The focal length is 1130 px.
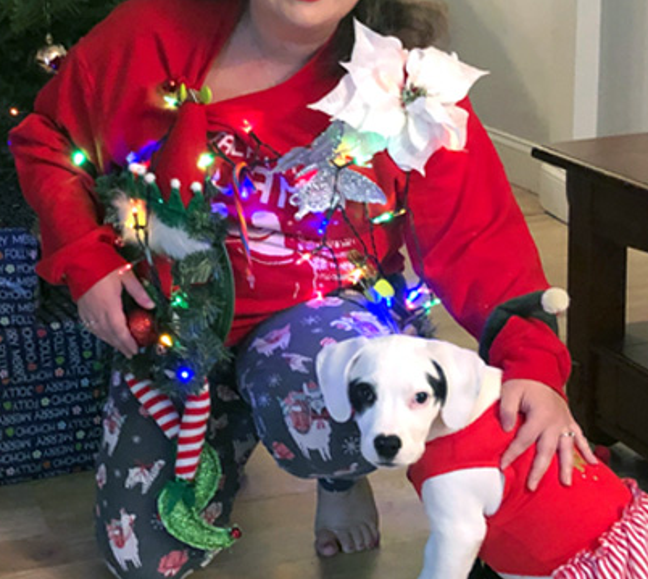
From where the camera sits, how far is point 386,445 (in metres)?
1.06

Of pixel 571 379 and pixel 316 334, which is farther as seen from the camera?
pixel 571 379

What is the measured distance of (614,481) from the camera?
46.5 inches

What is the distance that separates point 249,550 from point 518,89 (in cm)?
198

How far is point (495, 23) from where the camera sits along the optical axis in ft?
10.4

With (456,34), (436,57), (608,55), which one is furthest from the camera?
(456,34)

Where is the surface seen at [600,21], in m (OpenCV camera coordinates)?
(0.67, -0.65, 2.73)

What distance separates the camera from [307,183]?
1304mm

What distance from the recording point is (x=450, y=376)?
1091 mm

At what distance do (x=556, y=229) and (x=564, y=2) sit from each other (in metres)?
0.55

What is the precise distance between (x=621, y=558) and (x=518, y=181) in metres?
2.20

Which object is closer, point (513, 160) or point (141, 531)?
point (141, 531)

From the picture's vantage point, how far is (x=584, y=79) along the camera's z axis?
2.73m

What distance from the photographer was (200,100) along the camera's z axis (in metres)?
1.36

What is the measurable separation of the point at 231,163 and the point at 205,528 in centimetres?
43

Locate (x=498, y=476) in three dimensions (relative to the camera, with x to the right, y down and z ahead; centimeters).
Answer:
(17, 18, 112)

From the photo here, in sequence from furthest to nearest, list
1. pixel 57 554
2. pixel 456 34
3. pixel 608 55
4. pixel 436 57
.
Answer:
pixel 456 34 > pixel 608 55 > pixel 57 554 > pixel 436 57

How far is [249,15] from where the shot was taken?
1.41m

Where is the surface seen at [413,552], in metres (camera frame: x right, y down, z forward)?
(0.11, 0.33, 1.45)

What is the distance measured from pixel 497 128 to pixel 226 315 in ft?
7.11

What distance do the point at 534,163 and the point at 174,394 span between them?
1.96 meters

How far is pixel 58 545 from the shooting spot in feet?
4.90

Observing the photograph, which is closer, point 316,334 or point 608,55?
point 316,334
